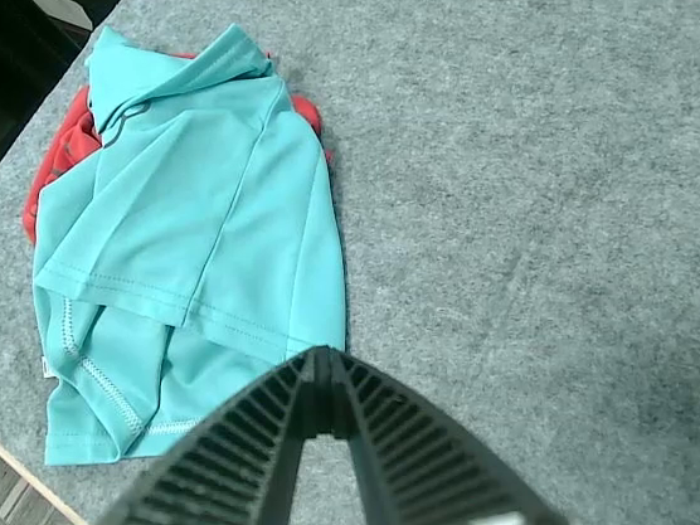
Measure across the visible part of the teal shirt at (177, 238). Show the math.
Physical size: about 17.2 cm
Opposite edges: (33, 252), (337, 224)
Apparent size = sqrt((337 - 33)^2 + (252 - 224)^2) = 305 px
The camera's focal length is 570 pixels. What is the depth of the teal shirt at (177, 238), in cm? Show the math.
Depth = focal length * physical size / apparent size = 570 * 17.2 / 305 = 32.1 cm
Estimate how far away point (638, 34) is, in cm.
33.2
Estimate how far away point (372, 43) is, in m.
0.379
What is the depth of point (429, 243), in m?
0.322
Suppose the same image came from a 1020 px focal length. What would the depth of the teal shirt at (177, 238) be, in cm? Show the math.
Depth = focal length * physical size / apparent size = 1020 * 17.2 / 305 = 57.5 cm
